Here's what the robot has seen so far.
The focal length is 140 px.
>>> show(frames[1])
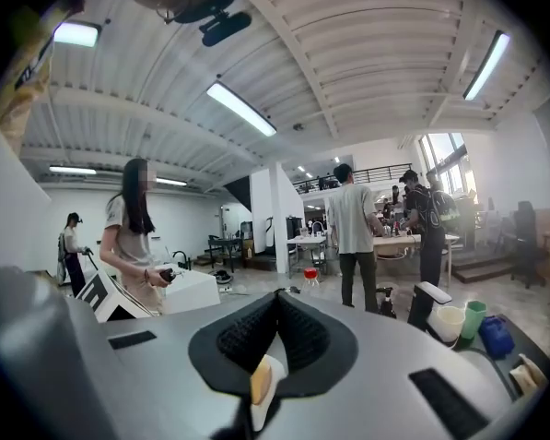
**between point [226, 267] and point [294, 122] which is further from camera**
I'd go with point [226, 267].

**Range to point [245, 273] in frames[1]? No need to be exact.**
About 12 feet.

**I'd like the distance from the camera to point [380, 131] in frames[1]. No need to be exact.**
Looks like 7 feet.

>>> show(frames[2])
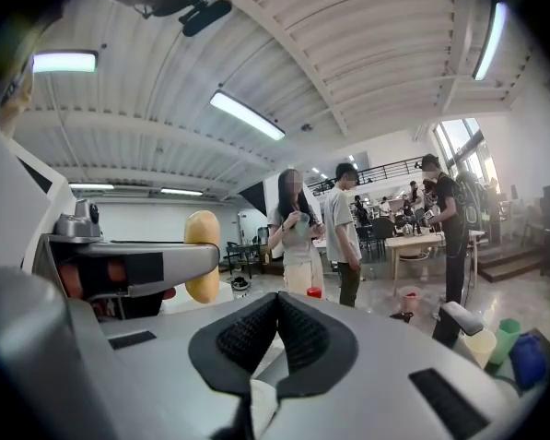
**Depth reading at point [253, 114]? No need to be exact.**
The camera is 5 feet from point [253, 114].

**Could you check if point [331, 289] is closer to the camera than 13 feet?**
yes

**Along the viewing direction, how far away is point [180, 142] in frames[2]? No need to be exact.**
7 feet, roughly.

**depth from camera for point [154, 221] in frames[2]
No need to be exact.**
Estimated at 13 feet.

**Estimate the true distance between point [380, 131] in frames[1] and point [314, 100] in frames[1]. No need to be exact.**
Close to 5 feet.

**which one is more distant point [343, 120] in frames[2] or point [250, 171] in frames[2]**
The more distant is point [250, 171] in frames[2].

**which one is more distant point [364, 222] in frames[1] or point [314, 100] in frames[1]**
Point [314, 100] in frames[1] is deeper.

